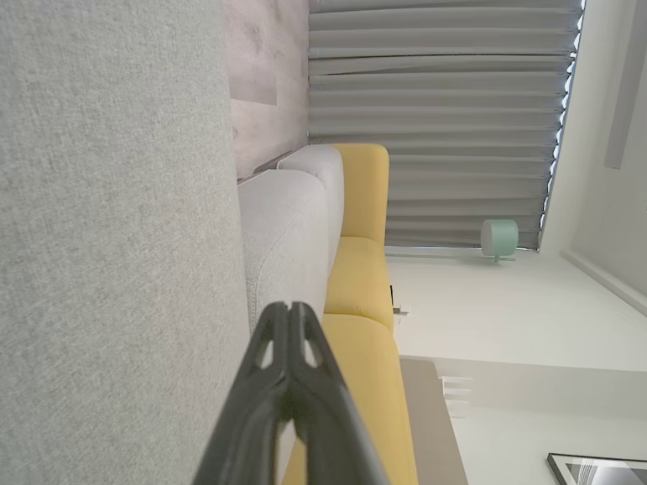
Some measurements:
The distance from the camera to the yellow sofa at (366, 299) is 6 ft.
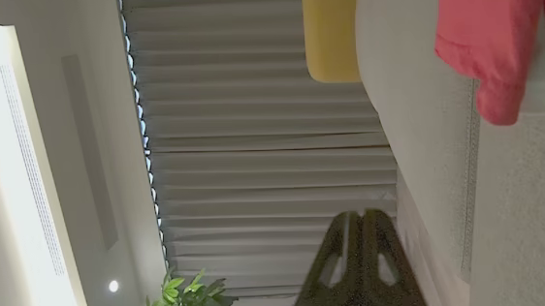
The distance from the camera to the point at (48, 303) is 11 ft.
